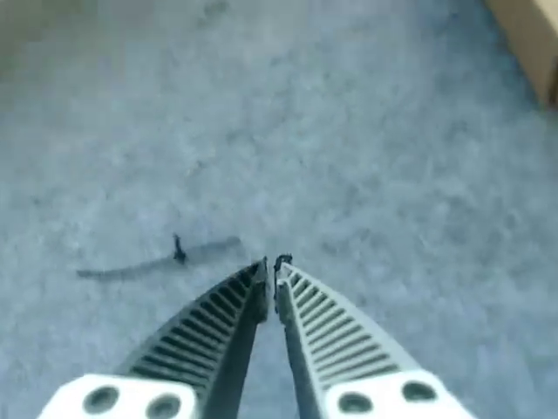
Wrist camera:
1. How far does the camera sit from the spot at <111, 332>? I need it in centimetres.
about 20.4 centimetres
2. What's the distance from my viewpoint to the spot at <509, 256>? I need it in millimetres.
about 134 millimetres
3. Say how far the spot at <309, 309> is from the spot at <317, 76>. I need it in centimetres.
about 12.5 centimetres
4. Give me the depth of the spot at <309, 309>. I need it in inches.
about 4.2 inches
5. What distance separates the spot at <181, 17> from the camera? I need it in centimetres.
about 25.2 centimetres
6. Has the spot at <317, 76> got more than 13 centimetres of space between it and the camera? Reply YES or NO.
YES
